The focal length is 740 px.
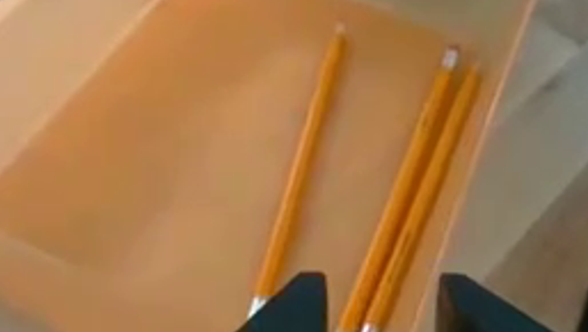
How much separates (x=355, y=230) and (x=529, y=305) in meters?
0.078

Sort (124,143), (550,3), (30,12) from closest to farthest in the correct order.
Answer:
1. (30,12)
2. (124,143)
3. (550,3)

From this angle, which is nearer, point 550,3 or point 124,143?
point 124,143

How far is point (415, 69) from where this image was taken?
0.377 metres

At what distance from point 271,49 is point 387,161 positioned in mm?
87

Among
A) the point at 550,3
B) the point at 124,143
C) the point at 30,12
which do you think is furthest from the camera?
the point at 550,3

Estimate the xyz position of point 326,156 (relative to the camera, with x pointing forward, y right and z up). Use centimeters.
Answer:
(33.5, 1.5, 0.4)

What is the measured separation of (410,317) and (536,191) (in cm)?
9.5

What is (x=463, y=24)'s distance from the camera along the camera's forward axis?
38.9 centimetres

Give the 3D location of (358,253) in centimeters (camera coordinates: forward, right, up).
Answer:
(30.5, 2.7, -3.6)

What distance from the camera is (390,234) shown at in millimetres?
309

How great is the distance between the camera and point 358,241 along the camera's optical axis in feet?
1.012

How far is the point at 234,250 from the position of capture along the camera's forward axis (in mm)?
300

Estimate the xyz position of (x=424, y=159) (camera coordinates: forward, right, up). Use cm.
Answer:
(33.8, 6.0, 0.3)

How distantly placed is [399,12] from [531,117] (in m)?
0.092

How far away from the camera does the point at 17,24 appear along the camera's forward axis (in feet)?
0.963

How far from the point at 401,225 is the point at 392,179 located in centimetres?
2.6

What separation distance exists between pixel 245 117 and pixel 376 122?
0.062m

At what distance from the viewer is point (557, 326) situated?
0.967 ft

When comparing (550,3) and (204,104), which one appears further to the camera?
(550,3)

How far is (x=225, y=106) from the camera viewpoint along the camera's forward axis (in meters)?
0.347

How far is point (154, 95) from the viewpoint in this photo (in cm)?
34.6
